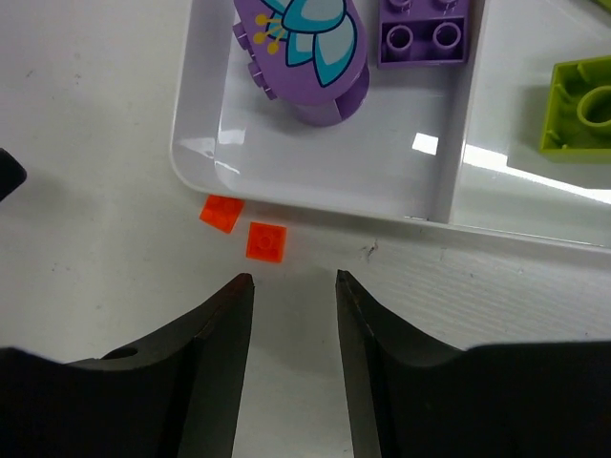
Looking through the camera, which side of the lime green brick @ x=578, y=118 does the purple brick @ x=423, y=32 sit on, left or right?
left
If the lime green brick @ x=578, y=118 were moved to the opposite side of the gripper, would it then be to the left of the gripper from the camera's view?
yes
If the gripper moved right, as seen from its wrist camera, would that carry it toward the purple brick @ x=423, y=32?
yes
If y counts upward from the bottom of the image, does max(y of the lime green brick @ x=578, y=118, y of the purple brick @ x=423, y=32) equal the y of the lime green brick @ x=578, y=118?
no
